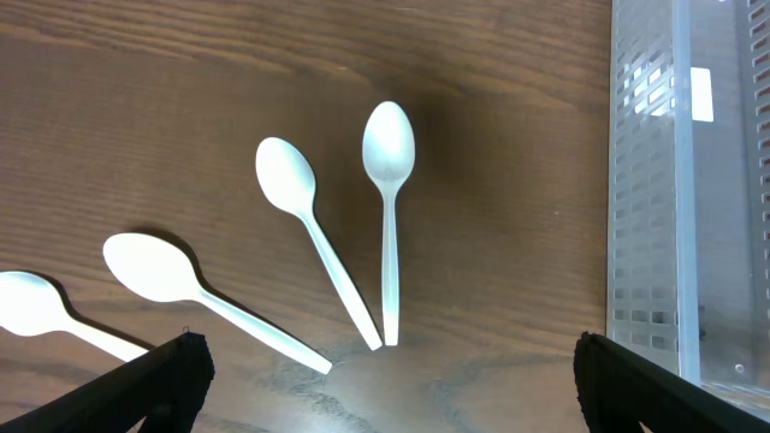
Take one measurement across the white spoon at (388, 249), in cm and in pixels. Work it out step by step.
Real size: about 17.0 cm
Opposite edges: (388, 101), (388, 344)
Size in pixels = 344 - 101 = 243 px
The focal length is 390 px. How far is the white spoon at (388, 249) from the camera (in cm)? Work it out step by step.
Depth = focal length * real size / size in pixels = 390 * 17.0 / 243 = 27.3 cm
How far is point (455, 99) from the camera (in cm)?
29.7
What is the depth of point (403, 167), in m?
0.278
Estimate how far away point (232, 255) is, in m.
0.269
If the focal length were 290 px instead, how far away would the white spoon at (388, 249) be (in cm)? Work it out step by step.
Depth = focal length * real size / size in pixels = 290 * 17.0 / 243 = 20.3 cm
